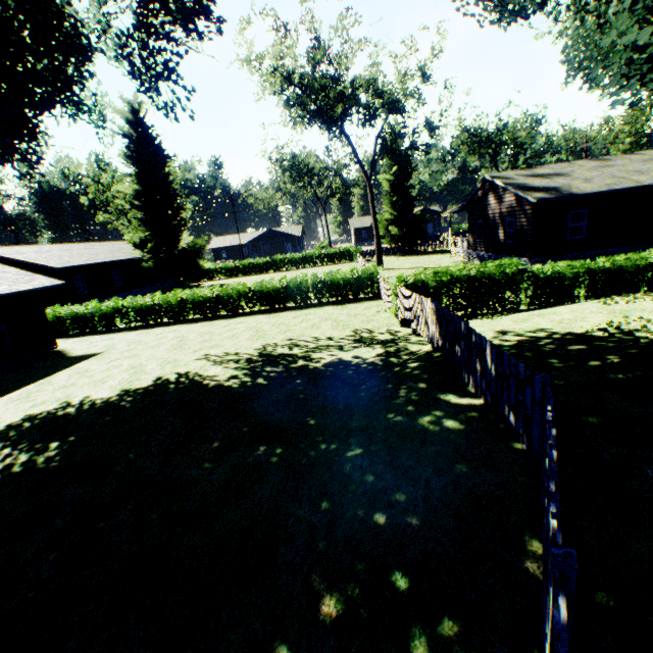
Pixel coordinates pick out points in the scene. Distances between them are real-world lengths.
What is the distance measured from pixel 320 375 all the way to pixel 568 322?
6.70 metres

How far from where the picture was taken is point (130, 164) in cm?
3541

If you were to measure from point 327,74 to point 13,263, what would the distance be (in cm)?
2896

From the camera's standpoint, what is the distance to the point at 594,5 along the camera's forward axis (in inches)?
543

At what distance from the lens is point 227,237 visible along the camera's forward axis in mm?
78000

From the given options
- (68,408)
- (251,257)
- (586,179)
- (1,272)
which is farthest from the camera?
(251,257)

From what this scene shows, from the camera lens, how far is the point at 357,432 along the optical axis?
584 centimetres

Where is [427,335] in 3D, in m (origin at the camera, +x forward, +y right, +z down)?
(9.29, 2.86, 0.25)

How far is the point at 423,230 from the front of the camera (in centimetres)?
4397

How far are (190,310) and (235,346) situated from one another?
821 centimetres

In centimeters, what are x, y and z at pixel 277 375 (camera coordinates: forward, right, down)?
(1079, -164, 164)

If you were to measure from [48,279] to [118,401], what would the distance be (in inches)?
495

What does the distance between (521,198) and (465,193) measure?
6662cm

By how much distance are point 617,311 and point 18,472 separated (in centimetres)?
1514

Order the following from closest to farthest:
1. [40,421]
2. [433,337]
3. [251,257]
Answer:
1. [433,337]
2. [40,421]
3. [251,257]

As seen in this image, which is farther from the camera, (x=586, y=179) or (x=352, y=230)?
(x=352, y=230)

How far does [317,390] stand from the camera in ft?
27.6

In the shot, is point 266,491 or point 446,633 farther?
point 266,491

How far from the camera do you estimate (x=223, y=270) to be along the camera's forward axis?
46.8m

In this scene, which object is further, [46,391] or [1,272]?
[1,272]

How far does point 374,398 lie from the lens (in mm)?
6949

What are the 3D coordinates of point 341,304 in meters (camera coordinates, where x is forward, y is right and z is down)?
(19.91, 0.90, -1.34)

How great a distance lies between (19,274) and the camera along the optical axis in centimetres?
1780
